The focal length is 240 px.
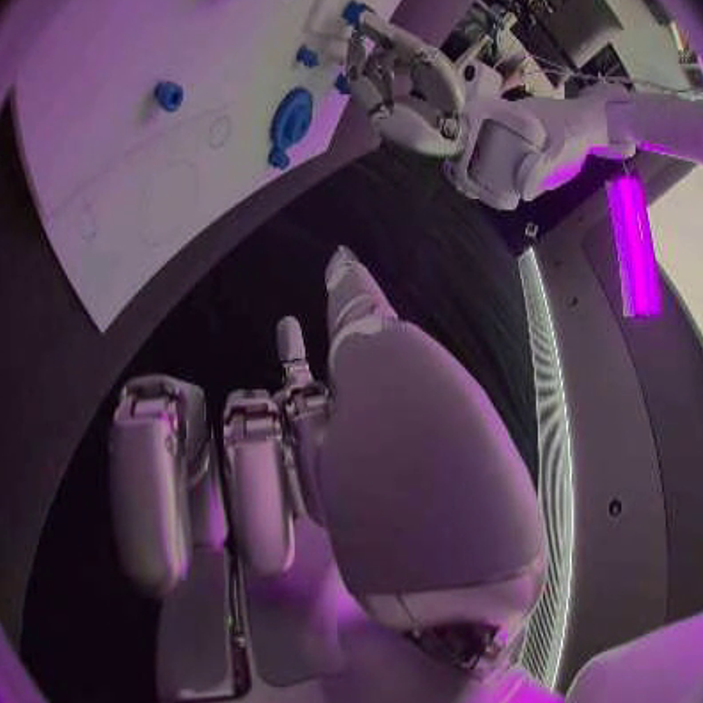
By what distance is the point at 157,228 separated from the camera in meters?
0.150

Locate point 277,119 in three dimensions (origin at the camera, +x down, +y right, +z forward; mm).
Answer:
(-191, -76, 197)

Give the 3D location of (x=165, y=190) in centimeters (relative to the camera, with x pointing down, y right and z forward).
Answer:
(-10.1, -14.3, 13.8)

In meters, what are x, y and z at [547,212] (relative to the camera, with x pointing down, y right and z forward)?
(-1.434, 2.415, 2.187)

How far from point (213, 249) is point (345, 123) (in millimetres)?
299

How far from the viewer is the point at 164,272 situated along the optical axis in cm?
20.2

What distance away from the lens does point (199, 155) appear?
148 millimetres

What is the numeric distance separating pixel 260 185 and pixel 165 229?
5.58 inches

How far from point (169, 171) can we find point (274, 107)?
11.9 centimetres

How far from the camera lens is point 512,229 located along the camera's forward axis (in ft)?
7.565

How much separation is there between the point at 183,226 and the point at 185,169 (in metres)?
0.051

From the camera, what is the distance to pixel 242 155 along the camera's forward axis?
198 millimetres

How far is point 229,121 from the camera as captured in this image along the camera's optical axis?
153 millimetres

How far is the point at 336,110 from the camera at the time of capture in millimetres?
296

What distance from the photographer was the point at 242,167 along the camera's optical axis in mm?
211

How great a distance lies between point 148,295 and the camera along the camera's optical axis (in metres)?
0.191
